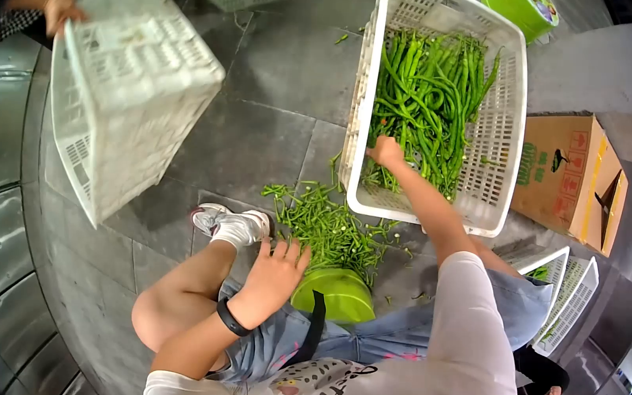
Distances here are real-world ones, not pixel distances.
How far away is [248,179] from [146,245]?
21.20 inches

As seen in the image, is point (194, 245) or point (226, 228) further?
point (194, 245)

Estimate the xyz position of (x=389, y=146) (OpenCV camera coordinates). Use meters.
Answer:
(0.163, -0.115, 0.516)

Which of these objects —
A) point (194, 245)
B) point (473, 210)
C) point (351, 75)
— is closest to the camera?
point (473, 210)

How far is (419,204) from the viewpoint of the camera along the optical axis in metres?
0.397

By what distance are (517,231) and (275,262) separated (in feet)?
3.245

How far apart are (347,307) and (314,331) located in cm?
18.4

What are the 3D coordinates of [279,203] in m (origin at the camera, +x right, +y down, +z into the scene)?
(-0.108, 0.018, 0.721)

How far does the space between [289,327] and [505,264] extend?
0.527 metres

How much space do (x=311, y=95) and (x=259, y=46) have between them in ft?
0.748

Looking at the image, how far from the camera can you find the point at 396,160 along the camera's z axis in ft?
1.572

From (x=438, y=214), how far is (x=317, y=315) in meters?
0.317

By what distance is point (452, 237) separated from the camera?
323 mm

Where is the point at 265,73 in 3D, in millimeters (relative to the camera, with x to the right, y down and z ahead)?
(-148, -364, 636)

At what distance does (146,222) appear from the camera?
738 mm

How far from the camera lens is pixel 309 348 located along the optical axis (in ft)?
1.303

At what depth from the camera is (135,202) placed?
28.06 inches

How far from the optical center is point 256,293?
300 mm

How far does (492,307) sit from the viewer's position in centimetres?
20.6

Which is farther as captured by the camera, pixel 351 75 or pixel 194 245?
pixel 194 245

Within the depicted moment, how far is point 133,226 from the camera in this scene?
74.7cm

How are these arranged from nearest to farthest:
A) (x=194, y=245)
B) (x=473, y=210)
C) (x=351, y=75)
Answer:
(x=473, y=210) < (x=351, y=75) < (x=194, y=245)
